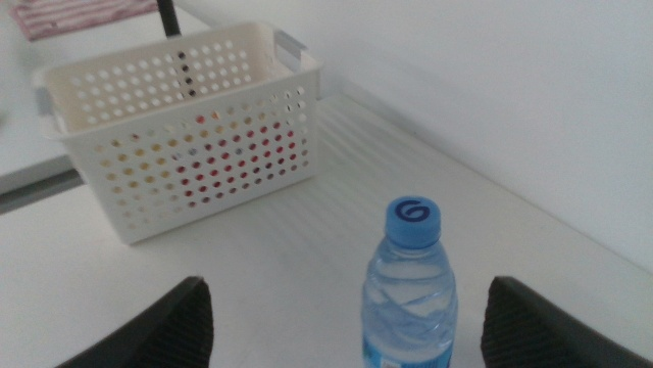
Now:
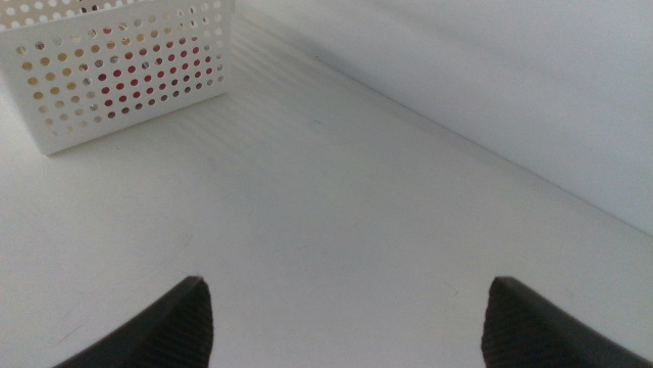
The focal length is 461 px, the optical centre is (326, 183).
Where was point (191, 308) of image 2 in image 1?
on the gripper
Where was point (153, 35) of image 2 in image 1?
[247, 122]
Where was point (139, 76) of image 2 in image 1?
[232, 162]
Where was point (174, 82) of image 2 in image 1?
[269, 165]
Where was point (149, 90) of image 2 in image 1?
[242, 175]
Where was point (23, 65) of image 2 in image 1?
[114, 159]
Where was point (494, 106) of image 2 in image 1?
out of view
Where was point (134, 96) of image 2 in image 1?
[223, 183]
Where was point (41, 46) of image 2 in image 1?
[134, 138]
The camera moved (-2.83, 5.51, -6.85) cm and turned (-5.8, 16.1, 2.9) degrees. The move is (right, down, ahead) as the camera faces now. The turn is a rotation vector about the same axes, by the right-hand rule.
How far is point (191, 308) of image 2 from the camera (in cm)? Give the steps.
In image 1: it moves with the camera, so can't triangulate
Estimated depth ≈ 10.1 cm
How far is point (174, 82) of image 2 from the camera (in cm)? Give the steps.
In image 1: (269, 165)
Lens distortion: small
Corrected for the turn = (269, 165) rotated by (5.8, -16.1, -2.9) degrees = (125, 121)
Disparity in x = 125 - 174 = -49 px
Pixels from centre = 125 - 326 = -201 px
Depth = (focal length · move right - pixels from centre · move ahead) / disparity = (461 · (-2.83) - (-201) · (-6.85)) / (-49) = (-1304.63 - 1376.85) / (-49) = -2681.48 / (-49) = 54.7 cm
